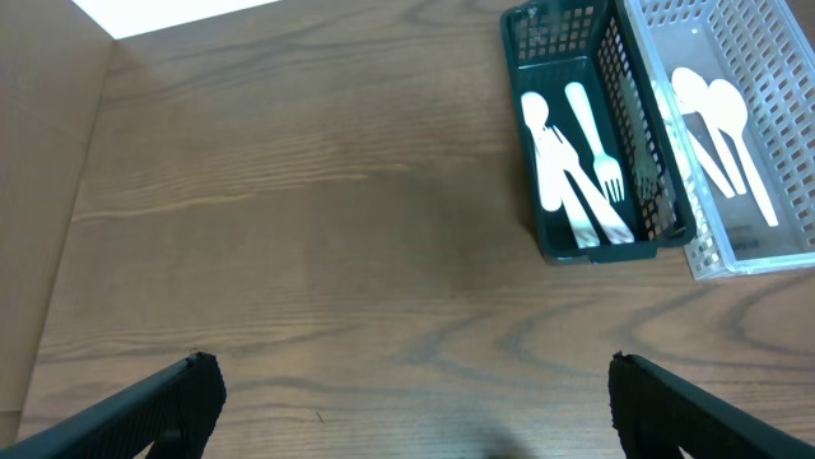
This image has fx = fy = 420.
### Estimate how far from the lens the white plastic fork located at [606, 166] is. (in cm) Roughly is fine.
45 cm

### Is the white plastic fork located at [606, 166] leftward or rightward of the gripper?
Right

